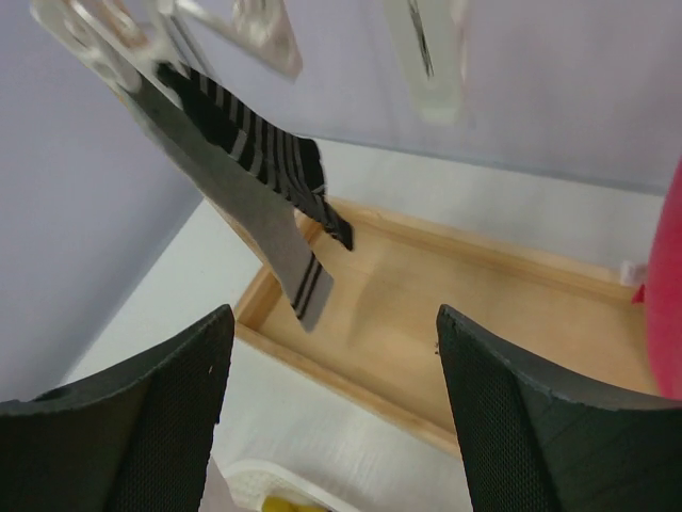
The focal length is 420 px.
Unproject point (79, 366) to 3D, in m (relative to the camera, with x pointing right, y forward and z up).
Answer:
(-0.409, 0.649, -0.172)

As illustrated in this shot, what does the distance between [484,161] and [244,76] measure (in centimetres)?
44.1

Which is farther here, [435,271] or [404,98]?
[404,98]

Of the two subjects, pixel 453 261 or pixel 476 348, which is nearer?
pixel 476 348

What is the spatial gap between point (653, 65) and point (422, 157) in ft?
1.007

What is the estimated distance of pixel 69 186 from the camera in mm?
636

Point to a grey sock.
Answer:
(268, 228)

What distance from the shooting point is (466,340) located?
11.5 centimetres

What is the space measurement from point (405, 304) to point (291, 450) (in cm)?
22.1

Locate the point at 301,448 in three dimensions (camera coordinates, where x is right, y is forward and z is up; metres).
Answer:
(-0.044, 0.480, -0.221)

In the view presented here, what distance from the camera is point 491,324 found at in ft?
1.579

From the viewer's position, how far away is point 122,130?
2.227 feet

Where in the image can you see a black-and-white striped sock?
[261, 149]

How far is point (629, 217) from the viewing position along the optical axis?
502 millimetres

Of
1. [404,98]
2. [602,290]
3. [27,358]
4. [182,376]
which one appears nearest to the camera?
[182,376]

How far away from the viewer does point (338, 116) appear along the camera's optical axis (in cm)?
70.7

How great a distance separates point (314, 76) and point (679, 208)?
527 millimetres

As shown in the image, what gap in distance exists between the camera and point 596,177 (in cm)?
55.1

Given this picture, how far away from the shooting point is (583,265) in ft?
1.435
